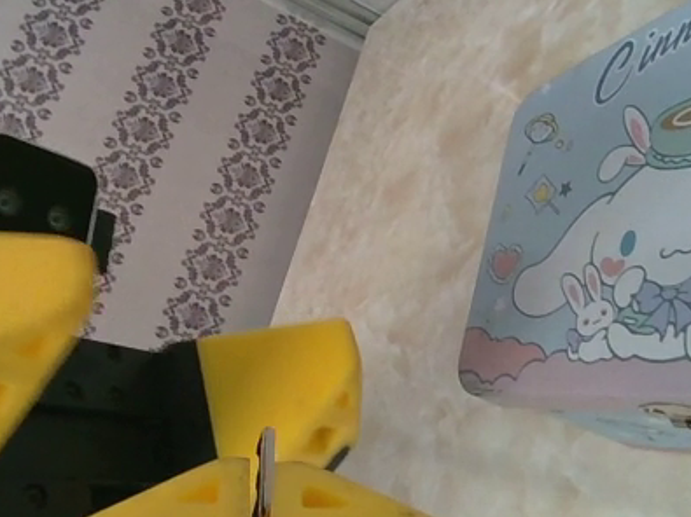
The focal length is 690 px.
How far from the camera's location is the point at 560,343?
22.1 centimetres

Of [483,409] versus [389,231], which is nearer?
[483,409]

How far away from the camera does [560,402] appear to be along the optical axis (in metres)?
0.218

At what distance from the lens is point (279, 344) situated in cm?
19.6

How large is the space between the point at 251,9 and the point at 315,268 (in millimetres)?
370

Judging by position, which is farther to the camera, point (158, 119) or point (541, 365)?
point (158, 119)

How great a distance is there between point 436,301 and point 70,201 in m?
0.280

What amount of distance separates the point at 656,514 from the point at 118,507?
0.773 feet

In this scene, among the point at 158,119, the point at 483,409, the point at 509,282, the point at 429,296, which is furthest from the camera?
the point at 158,119

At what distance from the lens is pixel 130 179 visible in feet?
2.486

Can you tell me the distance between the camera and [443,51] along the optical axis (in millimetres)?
600

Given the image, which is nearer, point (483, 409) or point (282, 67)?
point (483, 409)

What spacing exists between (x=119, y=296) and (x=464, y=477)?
49.4 cm

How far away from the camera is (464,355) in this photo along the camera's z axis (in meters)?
0.263

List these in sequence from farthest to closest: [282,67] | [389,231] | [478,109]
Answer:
[282,67] → [389,231] → [478,109]

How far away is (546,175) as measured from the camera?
0.855 feet

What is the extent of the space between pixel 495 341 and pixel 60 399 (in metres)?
0.146

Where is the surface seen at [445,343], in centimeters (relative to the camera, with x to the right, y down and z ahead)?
(5.8, 5.0, 42.3)

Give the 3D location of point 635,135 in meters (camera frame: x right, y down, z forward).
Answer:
(0.090, -0.039, 0.226)

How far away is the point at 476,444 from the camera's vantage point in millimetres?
361

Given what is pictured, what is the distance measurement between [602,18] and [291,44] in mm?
519

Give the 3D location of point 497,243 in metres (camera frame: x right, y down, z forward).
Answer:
(0.057, -0.006, 0.272)

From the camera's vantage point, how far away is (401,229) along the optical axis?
0.540m
